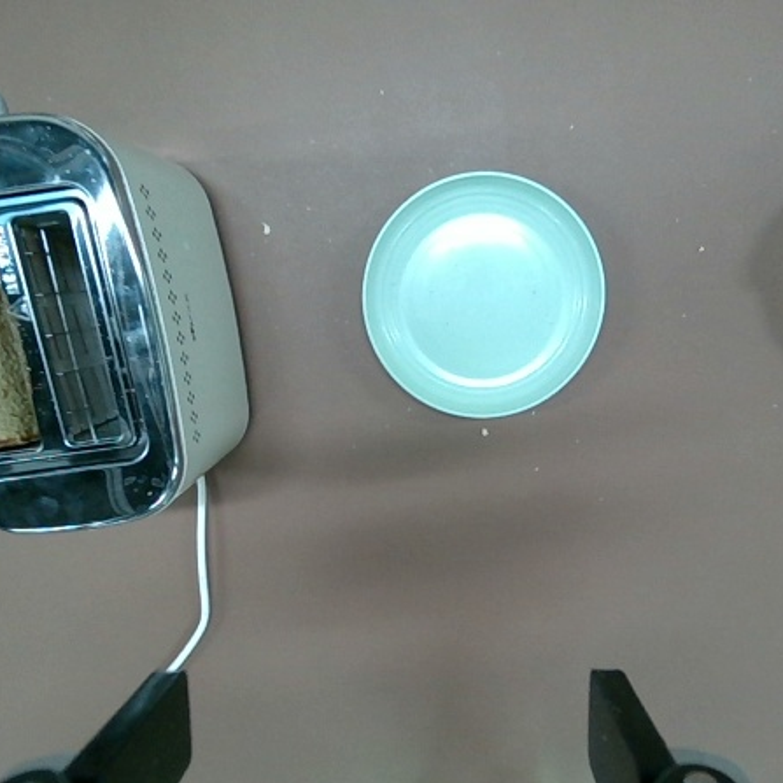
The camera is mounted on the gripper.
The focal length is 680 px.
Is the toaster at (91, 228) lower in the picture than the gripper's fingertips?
No.
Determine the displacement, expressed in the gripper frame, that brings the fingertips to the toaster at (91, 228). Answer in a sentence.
Travel 18.9 cm to the left, 15.7 cm up and 24.0 cm forward.
